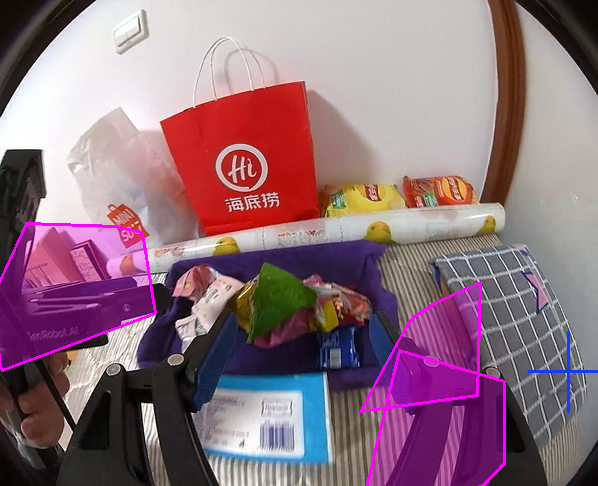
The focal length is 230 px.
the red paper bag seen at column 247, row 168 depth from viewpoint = 332 mm.
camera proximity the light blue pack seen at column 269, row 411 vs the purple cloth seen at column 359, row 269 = The light blue pack.
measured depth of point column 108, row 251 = 506 mm.
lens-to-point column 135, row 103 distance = 310 mm.
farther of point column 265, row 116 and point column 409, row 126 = Point column 409, row 126.
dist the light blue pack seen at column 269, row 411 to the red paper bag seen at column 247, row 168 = 322 mm.
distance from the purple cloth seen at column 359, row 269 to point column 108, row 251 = 689 mm.
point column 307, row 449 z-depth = 140 mm.
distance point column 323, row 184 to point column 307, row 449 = 463 mm.
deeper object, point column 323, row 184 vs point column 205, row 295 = Point column 323, row 184.
